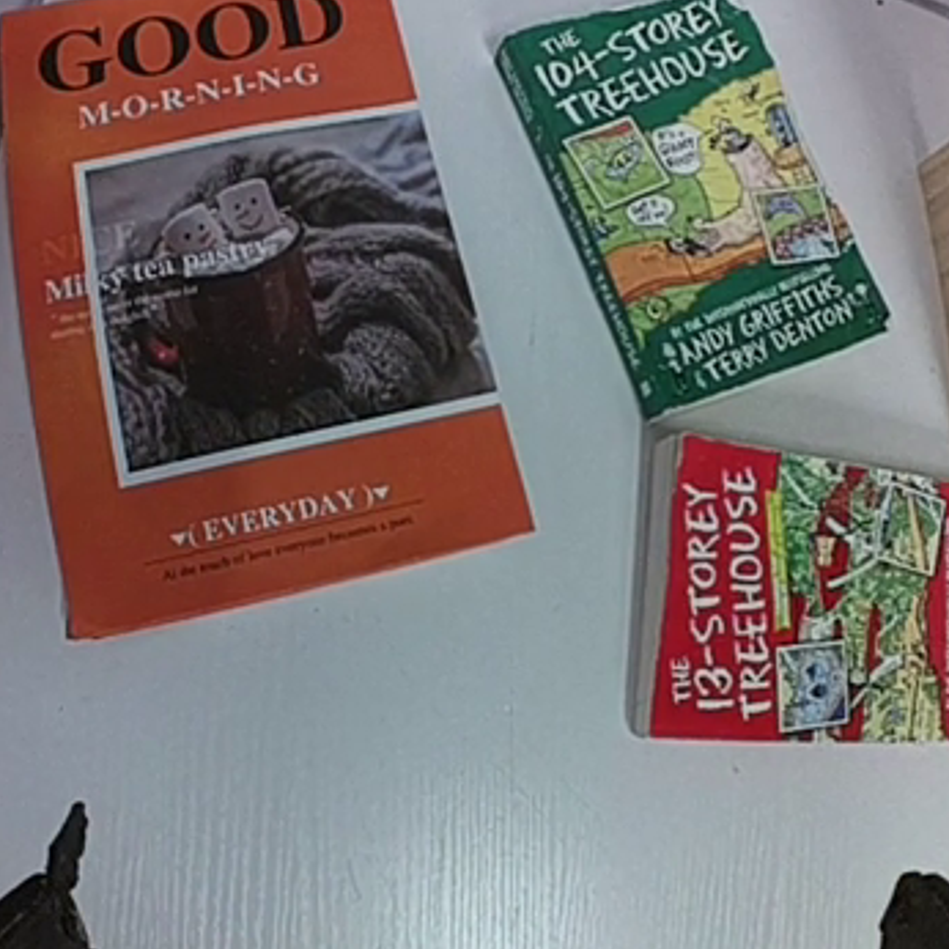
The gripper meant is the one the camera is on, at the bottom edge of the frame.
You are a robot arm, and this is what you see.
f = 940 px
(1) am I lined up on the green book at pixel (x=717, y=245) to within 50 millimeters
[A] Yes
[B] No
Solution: B
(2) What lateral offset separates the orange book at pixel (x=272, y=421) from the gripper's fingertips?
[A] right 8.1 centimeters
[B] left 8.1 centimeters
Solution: B
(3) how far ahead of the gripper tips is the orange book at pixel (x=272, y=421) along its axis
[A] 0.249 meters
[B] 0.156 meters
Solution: A
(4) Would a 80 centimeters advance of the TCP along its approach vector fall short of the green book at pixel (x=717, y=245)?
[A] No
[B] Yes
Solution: A
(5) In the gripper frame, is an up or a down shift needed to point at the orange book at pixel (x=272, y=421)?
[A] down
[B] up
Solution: A
